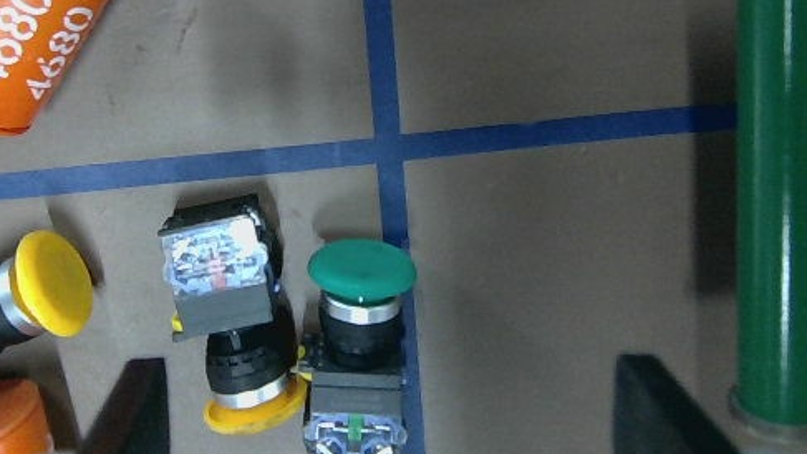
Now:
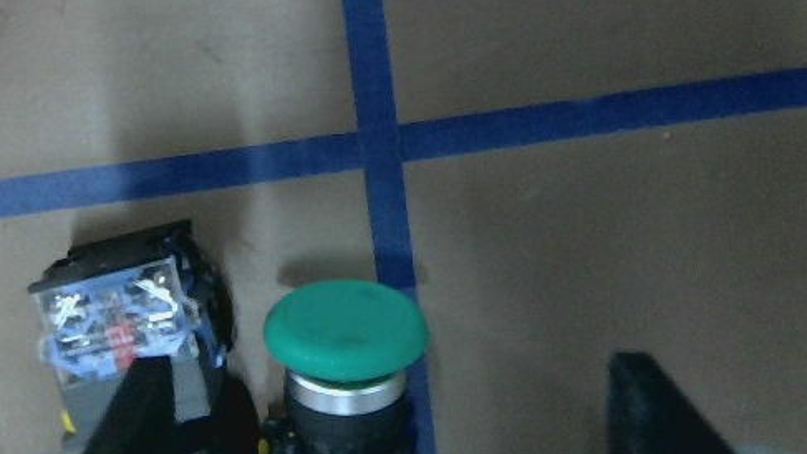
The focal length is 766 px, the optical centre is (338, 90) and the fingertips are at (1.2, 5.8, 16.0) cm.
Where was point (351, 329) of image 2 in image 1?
[366, 268]
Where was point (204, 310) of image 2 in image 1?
[268, 253]
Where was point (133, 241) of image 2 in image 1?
[224, 205]
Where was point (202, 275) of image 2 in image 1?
[266, 231]
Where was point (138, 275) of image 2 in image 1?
[229, 227]
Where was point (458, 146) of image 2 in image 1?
[441, 151]
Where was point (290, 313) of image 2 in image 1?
[325, 257]
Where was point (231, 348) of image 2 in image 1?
[281, 282]
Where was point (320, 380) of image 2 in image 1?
[345, 300]
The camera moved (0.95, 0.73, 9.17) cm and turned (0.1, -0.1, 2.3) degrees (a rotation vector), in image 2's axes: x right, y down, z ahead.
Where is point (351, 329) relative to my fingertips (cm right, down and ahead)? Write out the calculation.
In image 1: (366, 268)
Lens distortion: small
With the camera's turn undone = (366, 268) rotated by (-0.1, 0.1, -2.3) degrees = (375, 268)
Disparity in y = 268 - 329 = -61 px
Pixels from centre = 268 - 90 = 178 px
Depth = (focal length * move down - pixels from centre * move ahead) / disparity = (766 * 0.73 - 178 * 9.17) / (-61) = (559.18 - 1632.26) / (-61) = -1073.08 / (-61) = 17.6 cm
Right of the camera = (x - centre x) * depth / focal length = (351 - 338) * 17.6 / 766 = 0.3 cm
Down from the camera = (y - centre y) * depth / focal length = (329 - 90) * 17.6 / 766 = 5.5 cm
Offset = (right, down, depth) - fingertips = (0.3, 5.5, 17.6) - (1.2, 5.8, 16.0) = (-0.9, -0.3, 1.6) cm
Between the fingers? maybe
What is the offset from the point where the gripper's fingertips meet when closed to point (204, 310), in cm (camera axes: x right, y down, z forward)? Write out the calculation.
In image 1: (268, 253)
Lens distortion: small
With the camera's turn undone = (268, 253) rotated by (-0.1, 0.1, -2.3) degrees = (276, 257)
Disparity in x = 276 - 204 = 72 px
Pixels from centre = 276 - 338 = -62 px
Depth = (focal length * move right - pixels from centre * move ahead) / disparity = (766 * 0.95 - (-62) * 9.17) / 72 = (727.7 - (-568.54)) / 72 = 1296.24 / 72 = 18.0 cm
Right of the camera = (x - centre x) * depth / focal length = (204 - 338) * 18.0 / 766 = -3.1 cm
Down from the camera = (y - centre y) * depth / focal length = (310 - 90) * 18.0 / 766 = 5.2 cm
Offset = (right, down, depth) - fingertips = (-3.1, 5.2, 18.0) - (1.2, 5.8, 16.0) = (-4.3, -0.6, 2.0) cm
Between the fingers? no
